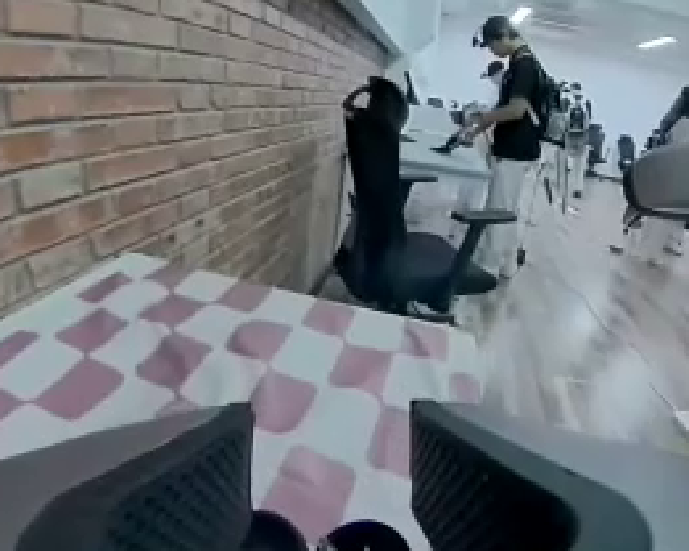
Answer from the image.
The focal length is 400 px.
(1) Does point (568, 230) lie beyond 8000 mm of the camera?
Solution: no
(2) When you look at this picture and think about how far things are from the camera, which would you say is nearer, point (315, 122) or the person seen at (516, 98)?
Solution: point (315, 122)
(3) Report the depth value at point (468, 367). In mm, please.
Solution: 491 mm
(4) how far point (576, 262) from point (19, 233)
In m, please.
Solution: 3.460 m
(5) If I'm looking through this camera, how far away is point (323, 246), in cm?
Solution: 207.0 cm
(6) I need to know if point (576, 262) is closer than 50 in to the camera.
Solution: no
